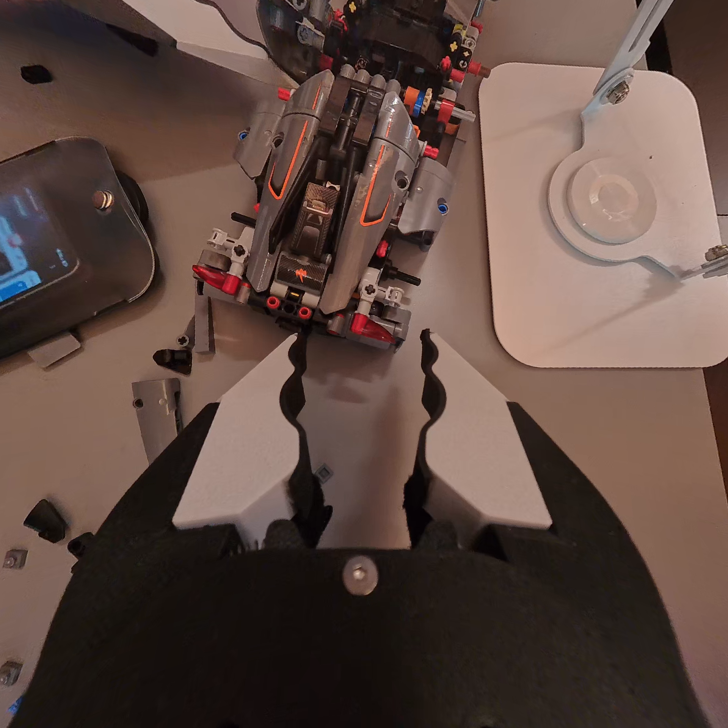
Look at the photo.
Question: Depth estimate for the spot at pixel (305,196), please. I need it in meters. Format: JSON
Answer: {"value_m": 0.142}

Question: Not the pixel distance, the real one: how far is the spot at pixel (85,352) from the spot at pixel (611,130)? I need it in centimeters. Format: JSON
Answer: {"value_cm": 38.1}

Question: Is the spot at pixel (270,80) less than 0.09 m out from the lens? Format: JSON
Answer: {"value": false}

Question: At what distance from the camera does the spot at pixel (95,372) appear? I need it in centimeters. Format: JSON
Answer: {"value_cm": 18.0}

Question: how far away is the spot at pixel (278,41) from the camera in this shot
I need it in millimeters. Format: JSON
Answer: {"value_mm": 166}

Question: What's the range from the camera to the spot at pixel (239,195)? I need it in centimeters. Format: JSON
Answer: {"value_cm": 20.2}

